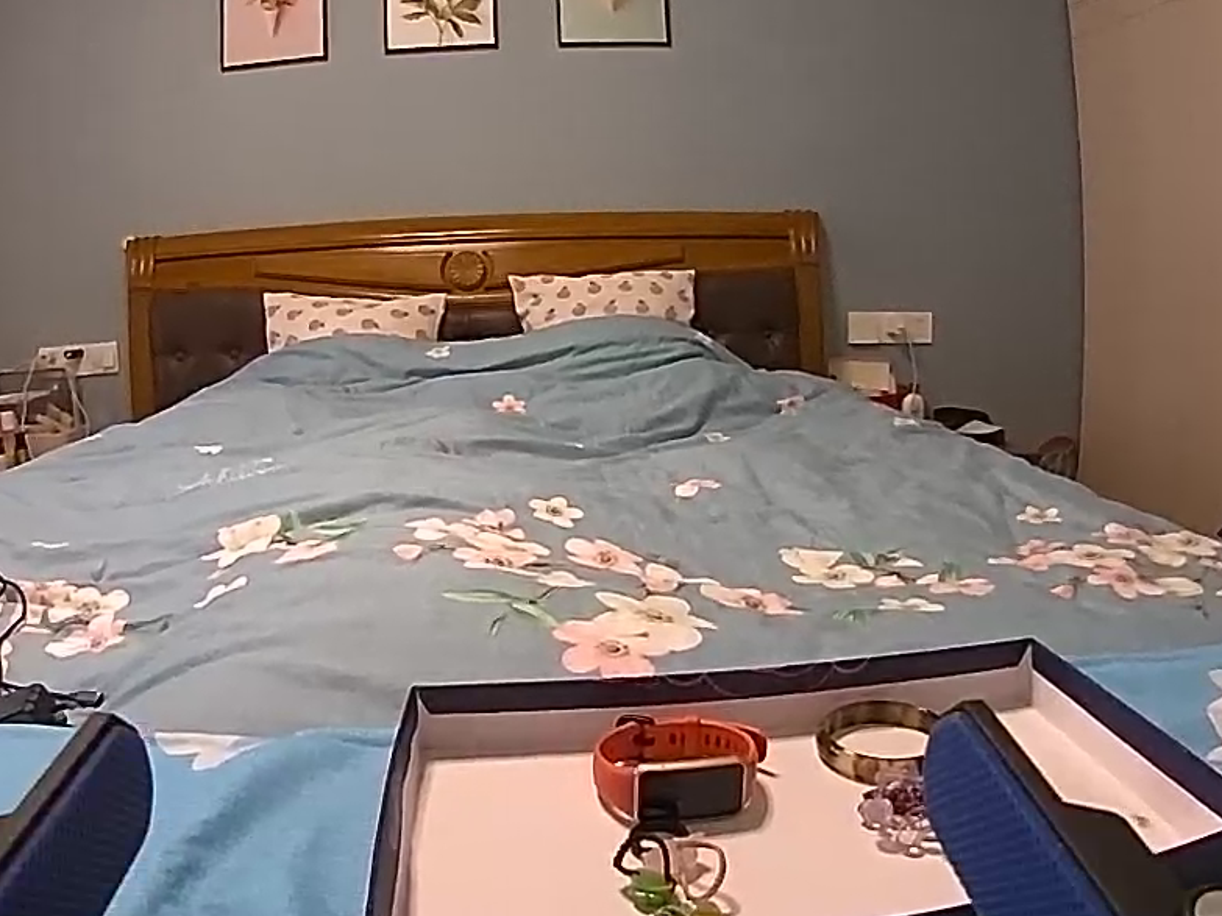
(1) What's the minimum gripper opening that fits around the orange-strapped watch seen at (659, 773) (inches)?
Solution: 2.5 in
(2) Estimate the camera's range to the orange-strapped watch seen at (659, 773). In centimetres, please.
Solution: 34.1 cm
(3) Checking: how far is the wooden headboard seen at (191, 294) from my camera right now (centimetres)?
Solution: 235.6 cm
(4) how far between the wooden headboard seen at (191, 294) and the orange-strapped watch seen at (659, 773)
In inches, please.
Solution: 89.8 in
